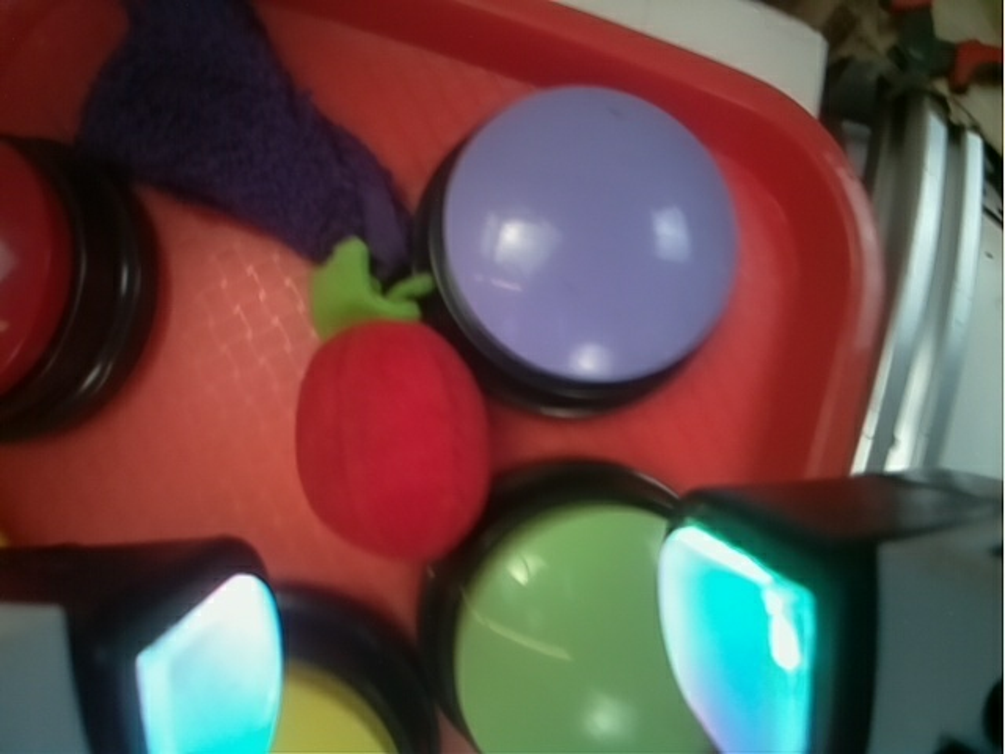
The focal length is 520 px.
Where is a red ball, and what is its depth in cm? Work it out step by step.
Pixel: (391, 442)
Opposite edges: (394, 322), (394, 556)
Size in the image = 556 − 322 = 234 px
Real size ≈ 5.1 cm
Depth = focal length × real size ÷ size in the image = 520 × 5.1 ÷ 234 = 11.3 cm
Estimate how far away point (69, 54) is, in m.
0.15
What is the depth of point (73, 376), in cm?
12.8
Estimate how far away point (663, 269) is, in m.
0.12
